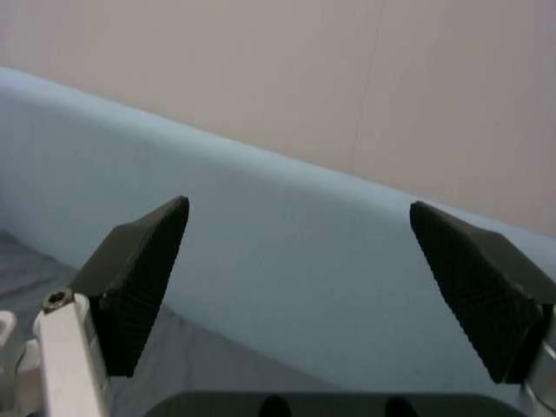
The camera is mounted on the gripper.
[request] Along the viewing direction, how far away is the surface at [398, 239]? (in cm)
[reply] 41.5 centimeters
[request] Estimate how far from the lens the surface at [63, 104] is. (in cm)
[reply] 44.4 centimeters
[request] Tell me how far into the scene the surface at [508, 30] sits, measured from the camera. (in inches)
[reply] 16.0 inches
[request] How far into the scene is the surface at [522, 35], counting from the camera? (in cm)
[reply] 40.3 centimeters
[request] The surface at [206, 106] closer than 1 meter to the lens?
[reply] yes
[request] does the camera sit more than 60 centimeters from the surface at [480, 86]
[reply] no
